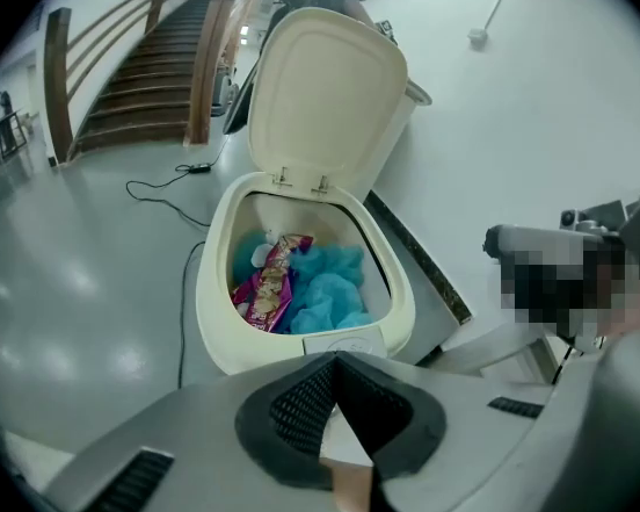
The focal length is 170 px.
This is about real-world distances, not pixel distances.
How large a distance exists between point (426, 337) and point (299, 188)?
832 mm

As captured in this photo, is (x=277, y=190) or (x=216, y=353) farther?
(x=277, y=190)

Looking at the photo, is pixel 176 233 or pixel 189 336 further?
pixel 176 233

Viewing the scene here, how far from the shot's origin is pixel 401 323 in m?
0.153

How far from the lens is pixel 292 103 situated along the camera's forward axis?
7.59 inches

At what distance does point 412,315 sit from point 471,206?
94.7cm

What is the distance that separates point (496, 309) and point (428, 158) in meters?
0.961

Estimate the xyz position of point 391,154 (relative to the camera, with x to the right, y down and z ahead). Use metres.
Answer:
(0.521, -0.766, 1.145)

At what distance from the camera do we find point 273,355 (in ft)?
0.352

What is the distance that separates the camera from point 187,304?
491mm

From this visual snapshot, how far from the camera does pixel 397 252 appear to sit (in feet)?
3.440

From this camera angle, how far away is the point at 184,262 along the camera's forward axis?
1.902ft

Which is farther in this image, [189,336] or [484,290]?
[484,290]

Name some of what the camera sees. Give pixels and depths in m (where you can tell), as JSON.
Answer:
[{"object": "staircase", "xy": [139, 70]}, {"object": "red snack wrapper", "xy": [270, 290], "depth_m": 0.254}]

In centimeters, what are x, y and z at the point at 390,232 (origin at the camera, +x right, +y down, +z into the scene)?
(49.5, -16.8, 117.1)

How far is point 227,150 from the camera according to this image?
131.9cm

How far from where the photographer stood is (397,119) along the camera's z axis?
703mm

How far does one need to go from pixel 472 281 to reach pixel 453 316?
23.8 centimetres
